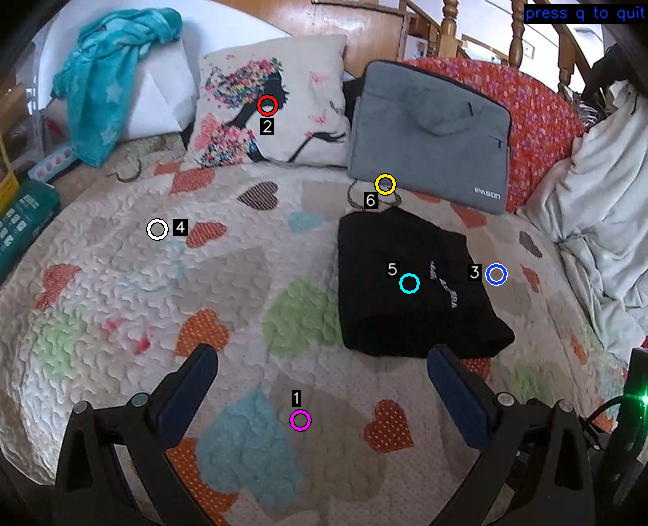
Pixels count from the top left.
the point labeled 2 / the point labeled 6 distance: 11.5 inches
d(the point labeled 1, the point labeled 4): 13.4 inches
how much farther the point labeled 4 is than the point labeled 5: 4.4 inches
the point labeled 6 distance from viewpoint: 18.8 inches
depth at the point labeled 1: 6.8 inches
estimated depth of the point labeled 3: 12.9 inches
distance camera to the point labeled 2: 16.1 inches
